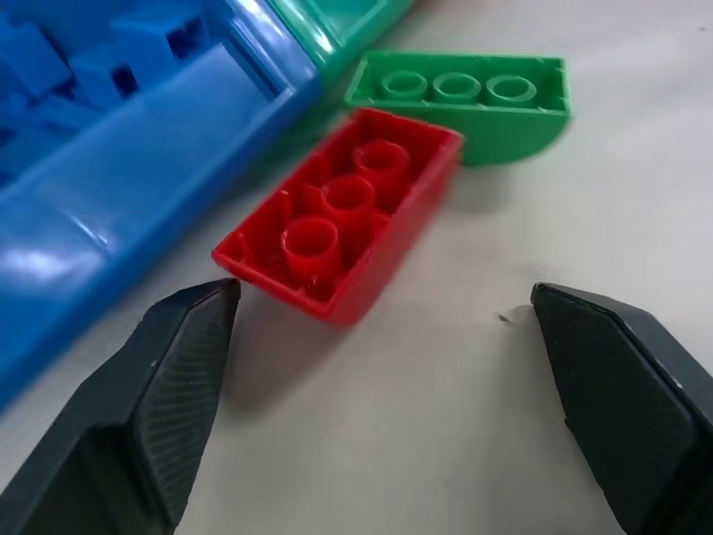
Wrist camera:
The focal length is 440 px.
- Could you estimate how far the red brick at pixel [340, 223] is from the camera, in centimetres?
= 9.4
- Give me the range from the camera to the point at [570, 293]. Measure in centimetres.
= 8.8
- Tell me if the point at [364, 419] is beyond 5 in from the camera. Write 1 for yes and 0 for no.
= 0
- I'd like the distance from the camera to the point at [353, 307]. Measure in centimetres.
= 9.4
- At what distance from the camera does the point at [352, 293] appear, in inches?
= 3.5
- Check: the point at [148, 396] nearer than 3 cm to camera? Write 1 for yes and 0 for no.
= 0
